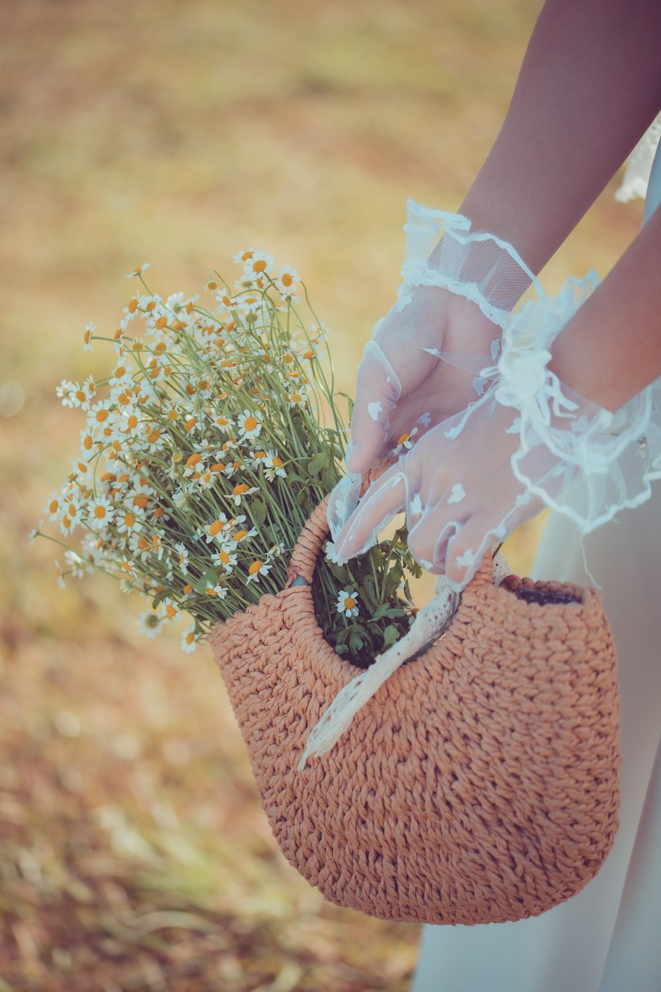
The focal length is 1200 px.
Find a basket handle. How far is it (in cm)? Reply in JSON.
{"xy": [322, 530], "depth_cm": 83.7}
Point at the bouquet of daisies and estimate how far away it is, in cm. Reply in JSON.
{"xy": [218, 463], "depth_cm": 84.4}
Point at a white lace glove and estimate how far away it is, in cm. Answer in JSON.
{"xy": [433, 334], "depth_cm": 85.5}
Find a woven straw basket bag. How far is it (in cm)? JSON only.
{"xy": [437, 750], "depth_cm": 77.2}
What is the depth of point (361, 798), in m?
0.797
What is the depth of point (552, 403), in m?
0.746
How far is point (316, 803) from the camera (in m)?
0.817
